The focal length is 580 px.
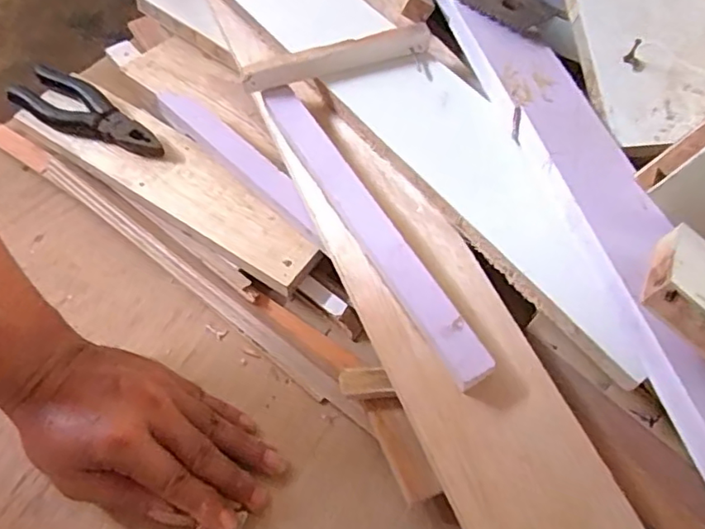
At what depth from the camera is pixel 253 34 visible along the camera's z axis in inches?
19.12

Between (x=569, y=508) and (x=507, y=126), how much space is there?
0.239 meters

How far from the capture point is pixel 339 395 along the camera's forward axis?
0.406 metres

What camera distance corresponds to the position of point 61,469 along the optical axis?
33.5cm

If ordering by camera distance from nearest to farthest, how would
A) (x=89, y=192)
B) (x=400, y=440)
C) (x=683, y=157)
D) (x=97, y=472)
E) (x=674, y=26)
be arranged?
(x=683, y=157) → (x=97, y=472) → (x=400, y=440) → (x=674, y=26) → (x=89, y=192)

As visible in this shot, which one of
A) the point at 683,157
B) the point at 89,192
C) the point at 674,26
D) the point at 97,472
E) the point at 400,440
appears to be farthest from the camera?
the point at 89,192

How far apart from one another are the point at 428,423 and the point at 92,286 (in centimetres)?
28.3

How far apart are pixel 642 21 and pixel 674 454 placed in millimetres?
295

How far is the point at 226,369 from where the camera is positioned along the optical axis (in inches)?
16.43

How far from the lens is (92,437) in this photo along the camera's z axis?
0.324 m

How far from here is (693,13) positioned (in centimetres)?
42.0

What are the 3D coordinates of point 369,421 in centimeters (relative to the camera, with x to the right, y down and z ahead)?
(1.1, 10.8, 39.5)

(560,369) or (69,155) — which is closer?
(560,369)

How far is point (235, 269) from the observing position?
17.31 inches

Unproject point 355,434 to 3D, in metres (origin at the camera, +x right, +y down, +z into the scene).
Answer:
(0.002, 0.116, 0.395)

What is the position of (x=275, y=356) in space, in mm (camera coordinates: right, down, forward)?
(-56, 67, 419)

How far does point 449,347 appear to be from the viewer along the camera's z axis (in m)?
0.332

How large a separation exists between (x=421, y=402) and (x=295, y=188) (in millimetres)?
184

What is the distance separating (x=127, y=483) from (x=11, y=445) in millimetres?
102

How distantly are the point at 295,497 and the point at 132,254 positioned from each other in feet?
0.747

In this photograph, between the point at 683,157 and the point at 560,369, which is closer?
the point at 683,157

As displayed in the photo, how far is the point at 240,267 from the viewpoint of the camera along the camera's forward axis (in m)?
0.437

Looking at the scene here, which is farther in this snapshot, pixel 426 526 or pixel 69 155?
pixel 69 155
